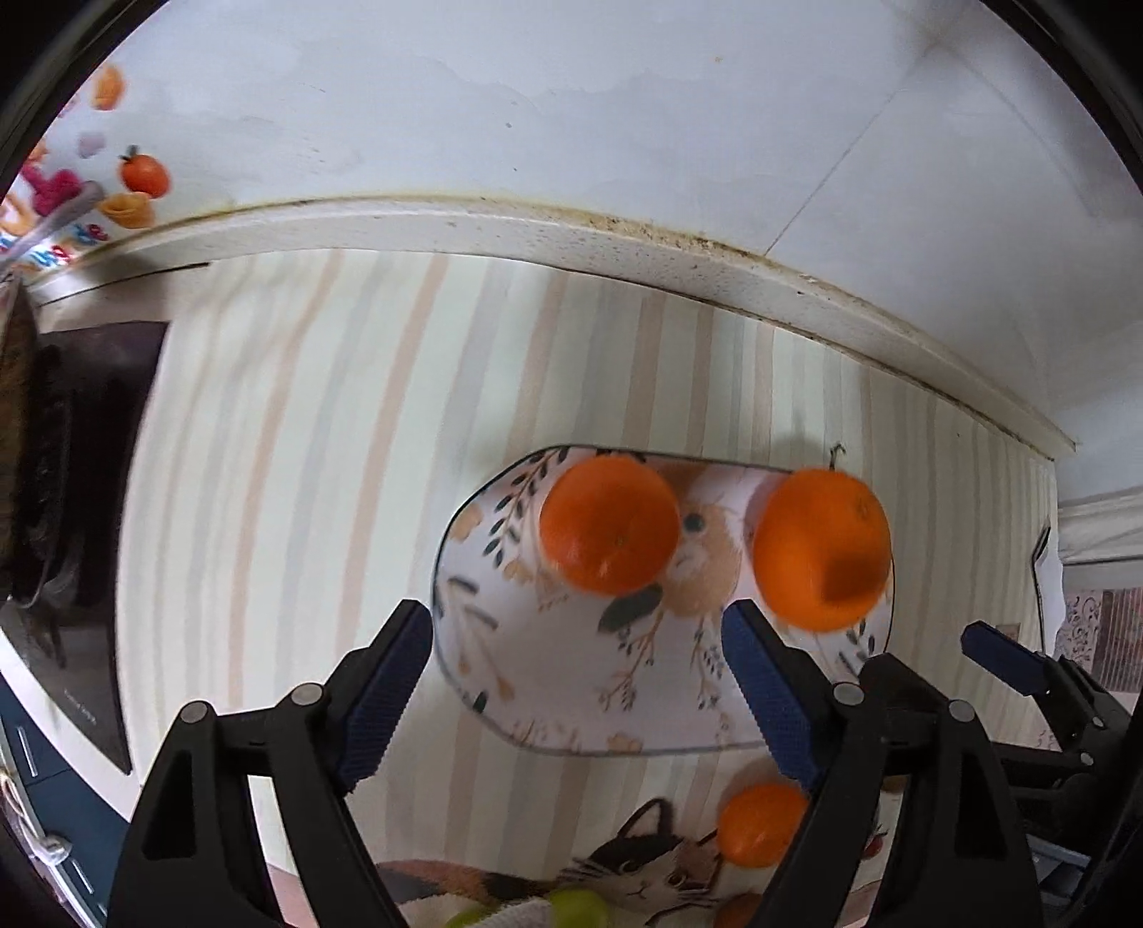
Width-wise, the larger orange located at 609,517 comes in at 2.4 in.
Of the larger orange located at 609,517 and the floral oval plate, the camera is farther from the floral oval plate.
